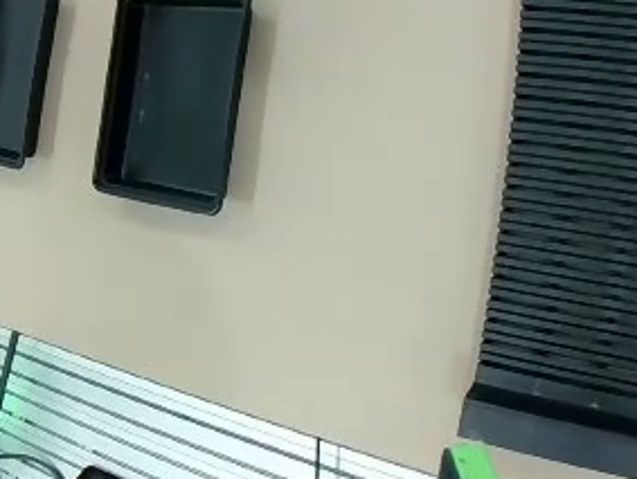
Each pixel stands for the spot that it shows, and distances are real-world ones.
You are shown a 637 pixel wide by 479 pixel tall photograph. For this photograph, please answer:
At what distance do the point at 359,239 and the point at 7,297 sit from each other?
40.6 centimetres

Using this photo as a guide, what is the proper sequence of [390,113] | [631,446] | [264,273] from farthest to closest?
1. [264,273]
2. [390,113]
3. [631,446]

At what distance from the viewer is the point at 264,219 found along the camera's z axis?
67.3 cm

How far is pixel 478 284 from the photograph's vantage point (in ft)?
1.956

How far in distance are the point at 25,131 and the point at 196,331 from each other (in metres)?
0.267

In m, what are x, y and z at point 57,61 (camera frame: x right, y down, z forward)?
(-0.258, -0.179, 0.763)

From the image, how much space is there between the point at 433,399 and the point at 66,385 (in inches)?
21.17

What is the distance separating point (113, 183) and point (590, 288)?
0.417 meters

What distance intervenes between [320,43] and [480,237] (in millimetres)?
201

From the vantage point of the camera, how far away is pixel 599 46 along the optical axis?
52.7cm

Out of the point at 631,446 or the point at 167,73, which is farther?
the point at 167,73

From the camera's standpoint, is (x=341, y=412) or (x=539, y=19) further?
(x=341, y=412)

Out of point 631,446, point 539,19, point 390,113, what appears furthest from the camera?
point 390,113

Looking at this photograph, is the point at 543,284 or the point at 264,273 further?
the point at 264,273

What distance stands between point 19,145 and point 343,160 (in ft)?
1.191

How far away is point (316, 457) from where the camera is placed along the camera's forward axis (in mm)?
806

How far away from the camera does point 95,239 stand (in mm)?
753

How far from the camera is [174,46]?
70.1 centimetres

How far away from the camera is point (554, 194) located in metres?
0.547

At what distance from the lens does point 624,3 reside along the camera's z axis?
0.517 metres

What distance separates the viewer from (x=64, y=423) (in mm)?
971

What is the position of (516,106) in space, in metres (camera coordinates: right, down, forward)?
(0.142, -0.093, 0.556)

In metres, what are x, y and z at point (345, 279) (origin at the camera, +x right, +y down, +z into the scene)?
(0.022, 0.032, 0.644)
